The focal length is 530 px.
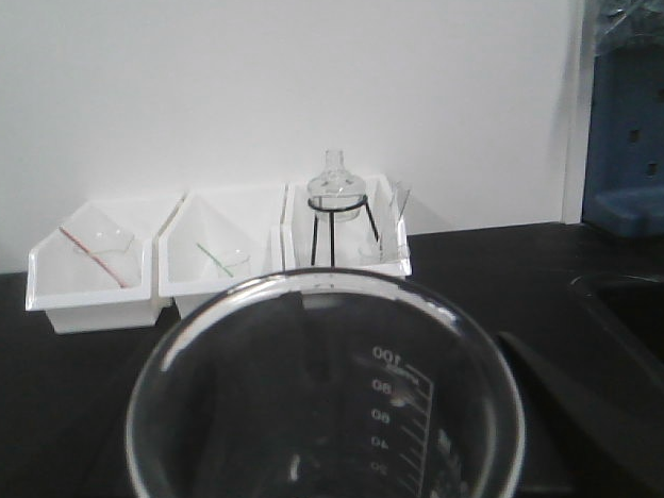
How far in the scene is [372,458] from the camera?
120 mm

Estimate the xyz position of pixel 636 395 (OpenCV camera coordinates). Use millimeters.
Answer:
(294, 141, 518)

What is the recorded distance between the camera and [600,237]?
82.6cm

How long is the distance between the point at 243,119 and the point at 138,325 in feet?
1.112

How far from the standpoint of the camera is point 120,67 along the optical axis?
0.762m

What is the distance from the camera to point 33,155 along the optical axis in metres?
0.812

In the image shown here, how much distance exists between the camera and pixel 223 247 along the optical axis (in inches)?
33.78

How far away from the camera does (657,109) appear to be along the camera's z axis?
798mm

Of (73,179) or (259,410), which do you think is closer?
(259,410)

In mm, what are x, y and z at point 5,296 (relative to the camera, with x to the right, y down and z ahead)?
(-492, 71, 797)

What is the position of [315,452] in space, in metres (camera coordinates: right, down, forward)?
(-0.004, 0.046, 0.120)

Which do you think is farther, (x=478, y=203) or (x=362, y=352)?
(x=478, y=203)

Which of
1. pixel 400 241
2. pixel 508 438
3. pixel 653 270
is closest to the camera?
pixel 508 438

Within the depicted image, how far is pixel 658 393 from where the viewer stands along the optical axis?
1.706 ft

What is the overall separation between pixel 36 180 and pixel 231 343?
2.806ft

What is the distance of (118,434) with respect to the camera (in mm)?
85

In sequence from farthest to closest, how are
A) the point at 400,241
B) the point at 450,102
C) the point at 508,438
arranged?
the point at 450,102
the point at 400,241
the point at 508,438

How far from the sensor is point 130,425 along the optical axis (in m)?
0.087

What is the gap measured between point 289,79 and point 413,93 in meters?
0.188

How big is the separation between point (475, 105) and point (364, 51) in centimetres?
19.1

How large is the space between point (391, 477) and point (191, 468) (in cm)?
4.6

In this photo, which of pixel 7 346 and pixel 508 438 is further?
pixel 7 346

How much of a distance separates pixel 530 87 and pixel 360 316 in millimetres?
791
